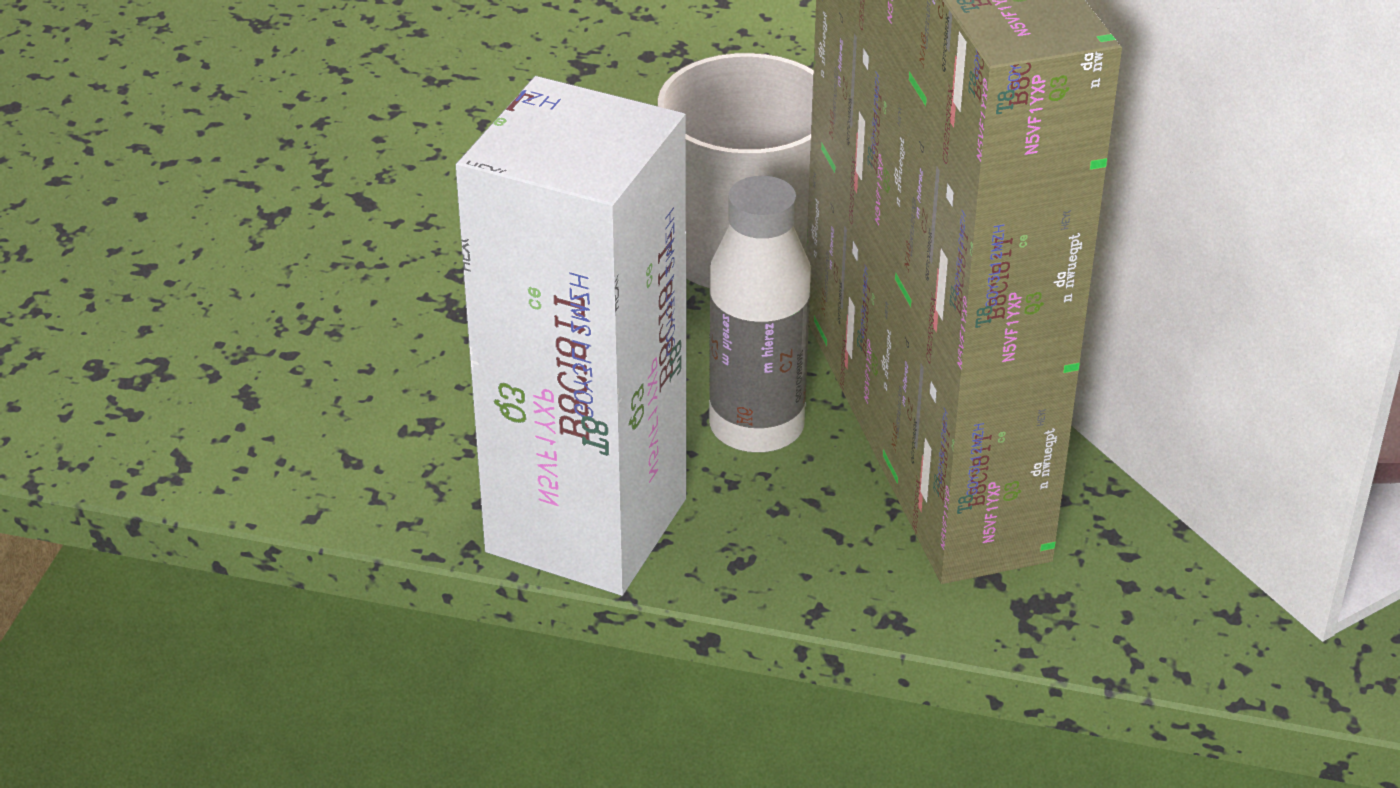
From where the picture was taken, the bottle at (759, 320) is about 110 cm away.
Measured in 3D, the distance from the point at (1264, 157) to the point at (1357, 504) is 15 cm.
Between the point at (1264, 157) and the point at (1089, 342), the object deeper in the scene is the point at (1089, 342).
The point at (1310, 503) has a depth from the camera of 103 cm.
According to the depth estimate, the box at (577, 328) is 99 cm from the camera.
